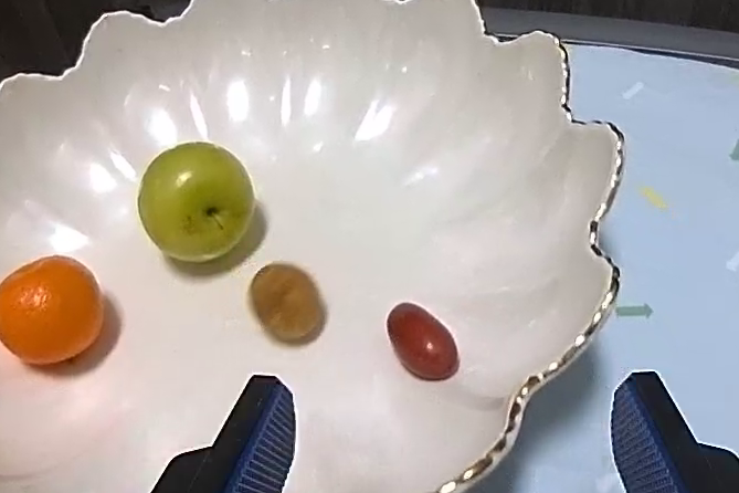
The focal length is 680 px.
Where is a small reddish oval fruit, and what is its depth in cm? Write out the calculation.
Position in the image: (420, 337)
Opposite edges: (390, 312), (452, 374)
Apparent size = sqrt((452 - 390)^2 + (374 - 312)^2) = 88 px
Real size ≈ 3.1 cm
Distance from the camera = focal length * real size / apparent size = 680 * 3.1 / 88 = 24.0 cm
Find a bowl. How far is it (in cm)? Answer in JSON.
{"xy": [414, 153], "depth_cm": 30.7}
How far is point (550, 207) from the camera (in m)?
0.245
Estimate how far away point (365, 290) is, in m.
0.266
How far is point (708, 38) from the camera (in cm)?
48.3
